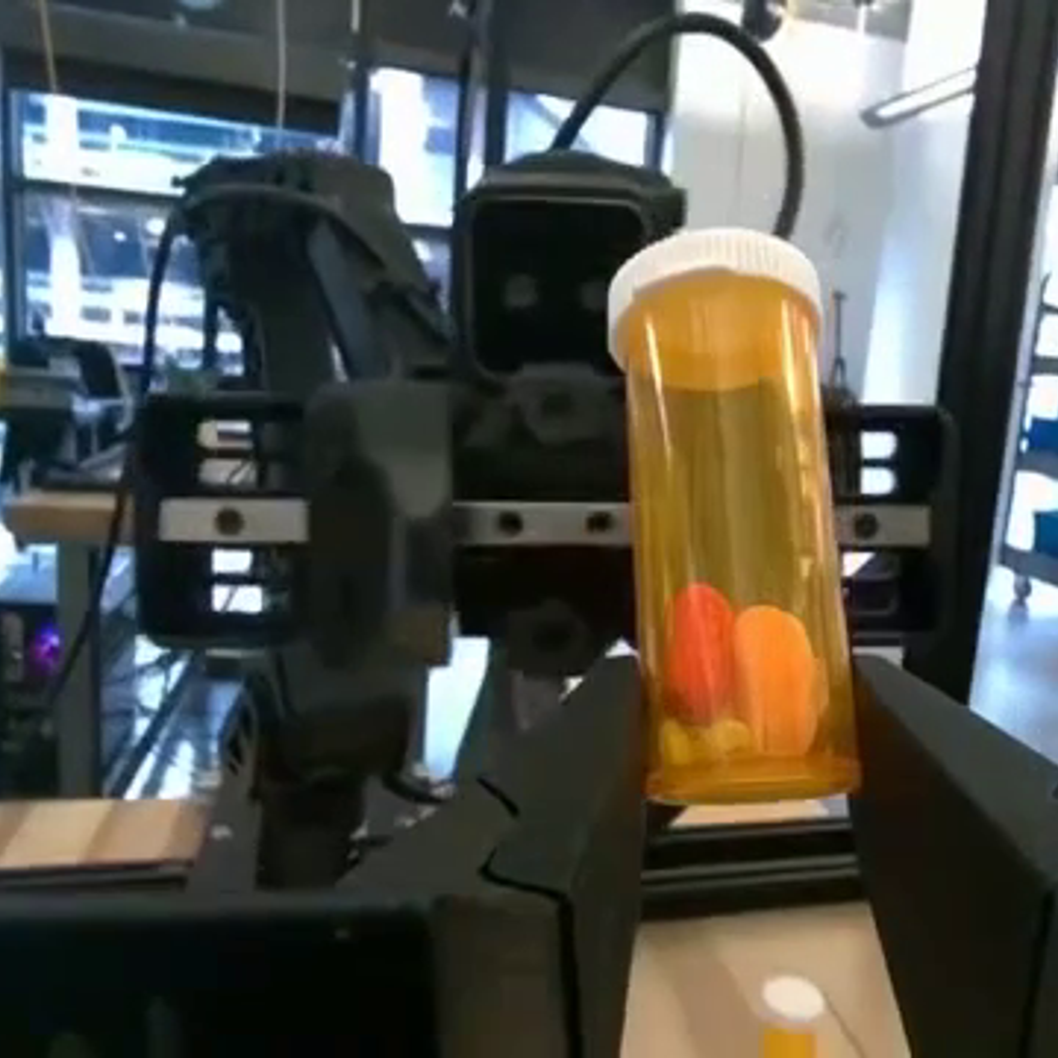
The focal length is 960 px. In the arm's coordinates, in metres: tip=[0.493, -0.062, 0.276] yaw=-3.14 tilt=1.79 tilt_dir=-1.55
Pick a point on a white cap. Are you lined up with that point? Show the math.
White cap: pixel (742, 251)
Where the gripper would land if lowered vertically: (738, 704)
Offset right in the image ~ -0.003 m
Offset up in the image ~ 0.011 m
Image right, in the arm's axes = (cos(yaw), sin(yaw)) = (cos(-3.14), sin(-3.14)) = (-1.000, -0.002)
Image up, in the arm's axes = (-sin(yaw), cos(yaw)) = (0.002, -1.000)
Move = offset right * image right + offset up * image up = -0.003 * (-1.000, -0.002) + 0.011 * (0.002, -1.000) = (0.003, -0.011) m
Target = tip + move = (0.493, -0.062) + (0.003, -0.011) = (0.496, -0.073) m
Distance to move = sqrt(0.003**2 + (-0.011)**2) = 0.011 m
Lined up (within 0.02 m)? 0.011 < 0.02, so yes
